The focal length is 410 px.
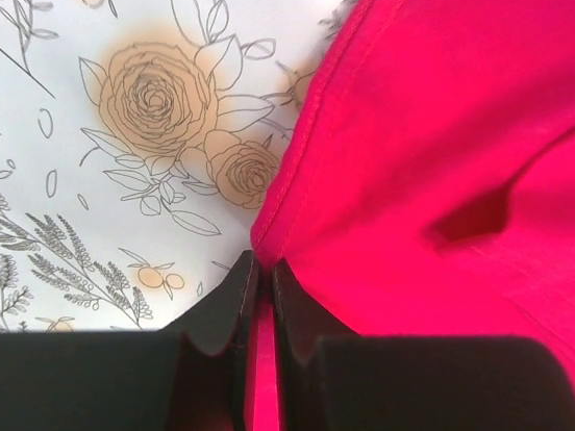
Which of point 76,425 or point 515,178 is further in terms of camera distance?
point 515,178

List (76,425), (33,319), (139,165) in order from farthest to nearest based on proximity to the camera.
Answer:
1. (33,319)
2. (139,165)
3. (76,425)

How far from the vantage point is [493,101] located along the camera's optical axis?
137mm

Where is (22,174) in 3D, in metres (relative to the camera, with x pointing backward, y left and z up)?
(-0.154, 0.104, 0.016)

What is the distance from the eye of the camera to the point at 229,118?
0.460 ft

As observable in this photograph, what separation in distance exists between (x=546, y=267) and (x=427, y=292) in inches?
1.90

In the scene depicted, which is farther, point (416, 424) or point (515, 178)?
point (515, 178)

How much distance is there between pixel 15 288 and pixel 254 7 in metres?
0.17

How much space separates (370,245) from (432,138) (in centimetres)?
4.6

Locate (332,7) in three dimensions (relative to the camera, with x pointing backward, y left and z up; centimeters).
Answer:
(-12.2, -1.4, 6.2)

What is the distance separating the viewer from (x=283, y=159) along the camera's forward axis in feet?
0.47

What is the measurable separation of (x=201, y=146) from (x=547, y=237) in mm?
137

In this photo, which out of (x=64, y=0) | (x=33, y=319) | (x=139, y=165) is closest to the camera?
(x=64, y=0)

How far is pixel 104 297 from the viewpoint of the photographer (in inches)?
7.22

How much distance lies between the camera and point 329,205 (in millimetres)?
151

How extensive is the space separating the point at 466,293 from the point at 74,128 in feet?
0.55

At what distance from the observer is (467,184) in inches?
5.92

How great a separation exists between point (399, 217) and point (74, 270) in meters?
0.14

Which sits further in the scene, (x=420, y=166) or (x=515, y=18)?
(x=420, y=166)

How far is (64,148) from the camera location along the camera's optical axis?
0.15 meters

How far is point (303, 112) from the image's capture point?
13.4cm

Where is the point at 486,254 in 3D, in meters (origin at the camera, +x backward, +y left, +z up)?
(-0.166, -0.079, -0.016)

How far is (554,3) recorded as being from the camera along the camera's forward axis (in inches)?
4.83
